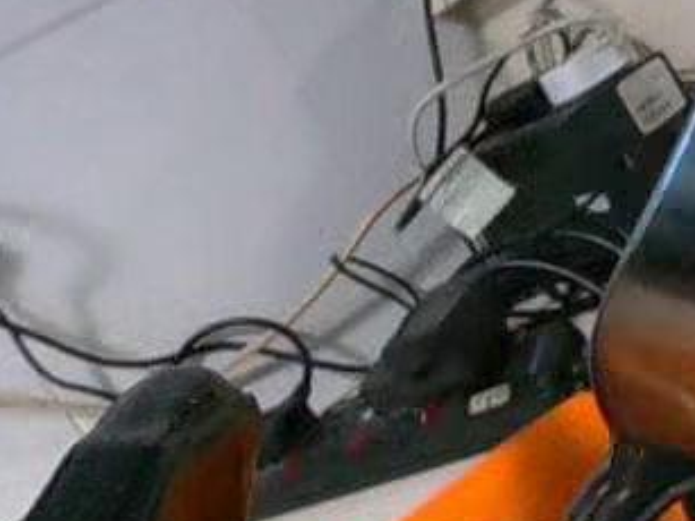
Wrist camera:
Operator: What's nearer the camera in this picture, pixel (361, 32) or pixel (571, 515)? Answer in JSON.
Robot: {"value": "pixel (571, 515)"}
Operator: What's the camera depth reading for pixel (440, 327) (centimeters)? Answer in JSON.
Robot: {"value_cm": 44.7}
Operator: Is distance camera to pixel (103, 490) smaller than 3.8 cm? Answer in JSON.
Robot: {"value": false}
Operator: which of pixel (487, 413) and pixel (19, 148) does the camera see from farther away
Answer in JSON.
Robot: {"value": "pixel (19, 148)"}
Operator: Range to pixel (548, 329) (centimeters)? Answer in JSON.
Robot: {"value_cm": 46.5}
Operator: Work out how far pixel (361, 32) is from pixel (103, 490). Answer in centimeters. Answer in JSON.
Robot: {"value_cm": 69.5}
